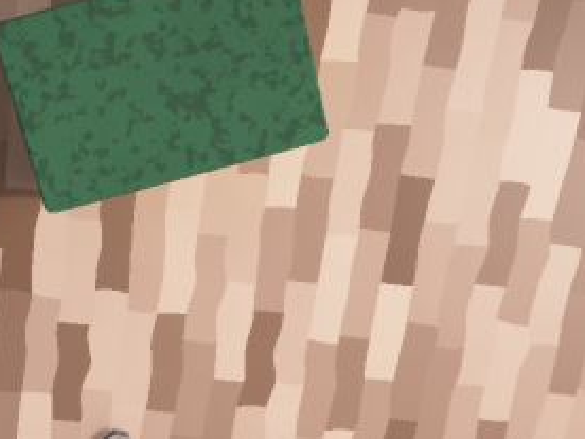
Q1. From the camera, how far is the point at (193, 420)?
a. 28 cm b. 59 cm c. 13 cm d. 124 cm
A1. a.

Q2. The sponge at (164, 79) closer than 9.1 cm to the lens?
a. No b. Yes
A2. a.

Q3. Let me know the depth of the point at (467, 412).
a. 30 cm b. 42 cm
A3. a.

Q4. Who is nearer to the camera, the point at (431, 196) or the point at (64, 98)?
a. the point at (431, 196) b. the point at (64, 98)
A4. b.

Q5. The point at (64, 98) from the sponge at (164, 79), distance in cm? Round it.
A5. 3 cm

Q6. Depth of the point at (54, 204) from the viewer?
a. 70 cm b. 22 cm c. 124 cm d. 39 cm
A6. b.

Q7. Guess how far the point at (405, 274) is from the lens.
a. 79 cm b. 29 cm c. 48 cm
A7. b.

Q8. What's the camera depth reading for the point at (524, 174)?
a. 29 cm b. 3 cm c. 14 cm d. 6 cm
A8. a.

